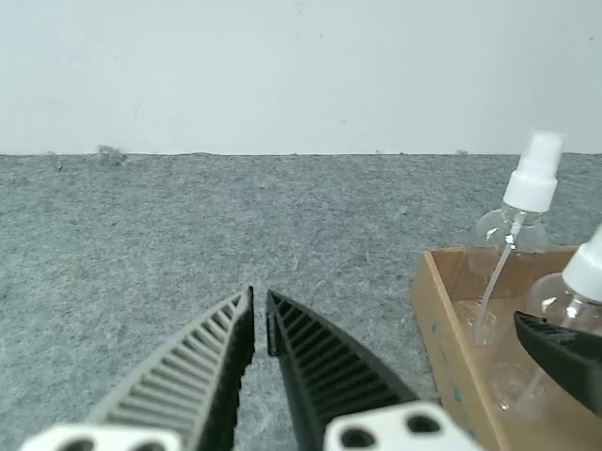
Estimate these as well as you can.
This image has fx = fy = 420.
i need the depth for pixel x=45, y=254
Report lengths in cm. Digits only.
31.5

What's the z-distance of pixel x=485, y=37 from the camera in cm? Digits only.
38.7

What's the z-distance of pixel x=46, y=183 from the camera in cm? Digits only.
37.7

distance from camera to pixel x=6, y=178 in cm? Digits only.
38.1

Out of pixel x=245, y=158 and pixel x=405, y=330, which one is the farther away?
pixel x=245, y=158

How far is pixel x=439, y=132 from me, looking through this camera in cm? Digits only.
44.1

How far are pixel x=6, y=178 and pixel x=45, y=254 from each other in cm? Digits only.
11.9

